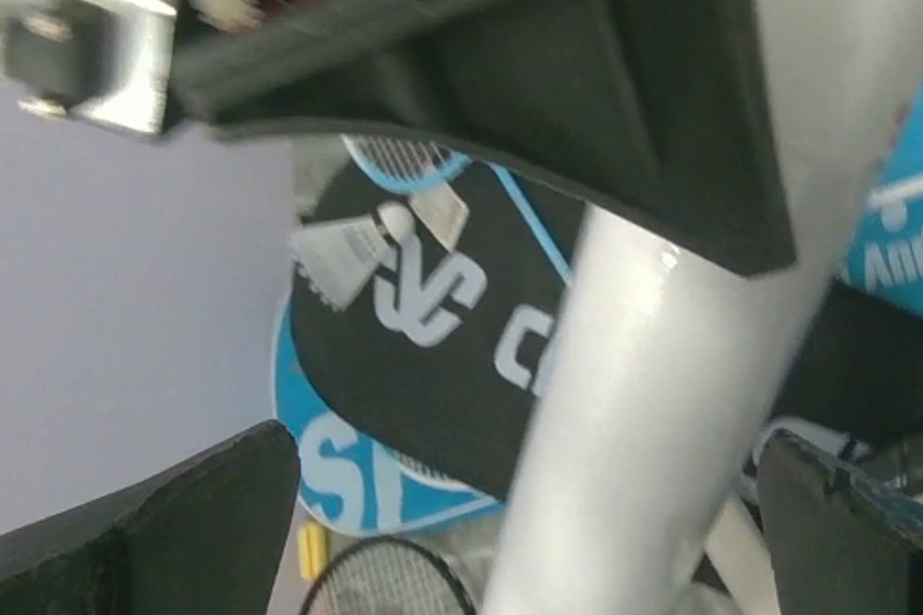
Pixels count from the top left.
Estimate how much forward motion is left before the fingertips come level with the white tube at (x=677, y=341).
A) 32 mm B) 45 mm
B

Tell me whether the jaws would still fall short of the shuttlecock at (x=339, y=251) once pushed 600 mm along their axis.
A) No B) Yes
A

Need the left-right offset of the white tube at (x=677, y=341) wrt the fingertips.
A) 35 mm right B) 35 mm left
A

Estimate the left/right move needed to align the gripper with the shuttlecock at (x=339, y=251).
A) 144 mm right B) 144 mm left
B

